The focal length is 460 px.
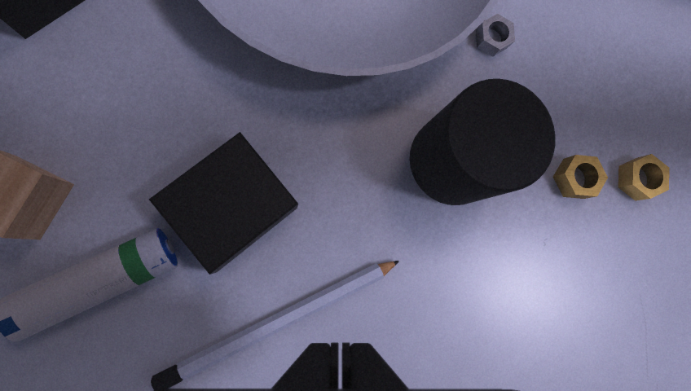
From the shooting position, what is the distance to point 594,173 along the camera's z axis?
221mm

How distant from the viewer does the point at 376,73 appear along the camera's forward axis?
0.619 feet

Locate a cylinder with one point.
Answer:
[483, 144]

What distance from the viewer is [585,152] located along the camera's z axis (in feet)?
0.757

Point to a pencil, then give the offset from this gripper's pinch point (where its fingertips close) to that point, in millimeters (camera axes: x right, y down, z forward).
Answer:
(270, 326), offset (-30, 6, 66)

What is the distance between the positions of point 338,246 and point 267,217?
4.0cm

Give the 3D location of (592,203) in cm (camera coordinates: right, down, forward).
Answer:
(12.3, 0.4, 22.8)

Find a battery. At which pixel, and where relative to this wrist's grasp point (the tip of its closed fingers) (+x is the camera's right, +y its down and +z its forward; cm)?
(85, 285), offset (-9.8, -1.4, 4.8)

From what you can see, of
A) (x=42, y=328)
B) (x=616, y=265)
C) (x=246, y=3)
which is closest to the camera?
(x=42, y=328)

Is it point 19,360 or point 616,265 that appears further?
point 616,265

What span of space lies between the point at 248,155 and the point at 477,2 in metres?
0.122

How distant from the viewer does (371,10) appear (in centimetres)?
22.1

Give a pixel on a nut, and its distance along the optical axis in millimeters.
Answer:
[589, 173], 225 millimeters

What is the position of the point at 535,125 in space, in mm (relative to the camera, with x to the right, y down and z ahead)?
(72, -27, 173)

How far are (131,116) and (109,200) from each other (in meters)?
0.038

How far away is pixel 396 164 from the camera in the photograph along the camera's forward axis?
217mm

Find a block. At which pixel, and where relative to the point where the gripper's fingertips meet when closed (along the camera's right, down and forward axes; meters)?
(224, 204), offset (-0.047, -0.046, 0.055)

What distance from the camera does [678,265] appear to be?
0.230 meters

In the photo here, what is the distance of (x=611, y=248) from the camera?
0.743 feet

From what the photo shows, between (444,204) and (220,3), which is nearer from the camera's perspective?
(220,3)

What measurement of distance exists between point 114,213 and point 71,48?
76 mm

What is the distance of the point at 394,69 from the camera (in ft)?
0.623
